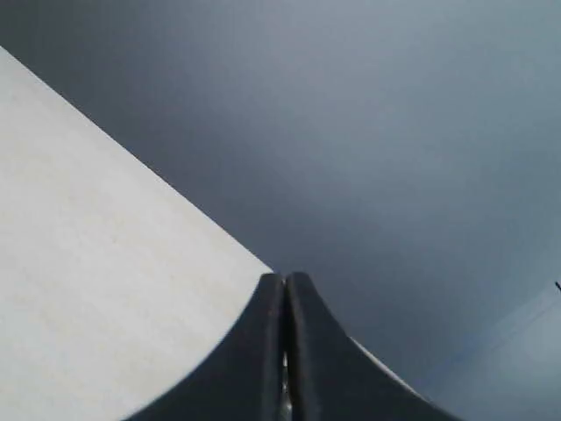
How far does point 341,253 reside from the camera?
116.9 centimetres

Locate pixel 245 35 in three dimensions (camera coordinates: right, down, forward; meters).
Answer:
(-0.073, -0.340, 0.949)

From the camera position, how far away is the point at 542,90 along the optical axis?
1.01 metres

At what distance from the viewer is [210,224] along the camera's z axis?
732mm

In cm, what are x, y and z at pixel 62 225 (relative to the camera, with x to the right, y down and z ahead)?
(-22.2, 3.6, 44.7)

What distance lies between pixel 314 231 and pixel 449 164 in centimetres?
37.8

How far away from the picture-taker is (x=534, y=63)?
0.98 m

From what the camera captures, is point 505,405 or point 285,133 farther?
point 505,405

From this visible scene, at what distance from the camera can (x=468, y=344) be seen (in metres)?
1.32

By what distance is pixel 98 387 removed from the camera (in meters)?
0.34

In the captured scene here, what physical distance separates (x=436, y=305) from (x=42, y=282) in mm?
1124

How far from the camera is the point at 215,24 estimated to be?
0.94 meters

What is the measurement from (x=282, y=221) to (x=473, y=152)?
1.652 feet

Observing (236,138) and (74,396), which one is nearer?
(74,396)

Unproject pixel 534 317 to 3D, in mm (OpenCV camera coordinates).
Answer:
(753, 372, 1287)

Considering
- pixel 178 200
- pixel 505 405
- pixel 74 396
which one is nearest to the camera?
pixel 74 396

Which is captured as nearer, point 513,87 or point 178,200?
point 178,200

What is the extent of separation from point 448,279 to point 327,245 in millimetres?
364

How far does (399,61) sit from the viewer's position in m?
0.97

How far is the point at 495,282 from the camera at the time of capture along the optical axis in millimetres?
1229

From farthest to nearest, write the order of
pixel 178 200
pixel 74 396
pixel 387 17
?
pixel 387 17 → pixel 178 200 → pixel 74 396

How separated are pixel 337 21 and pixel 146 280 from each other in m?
0.70

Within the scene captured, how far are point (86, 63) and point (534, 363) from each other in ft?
5.01
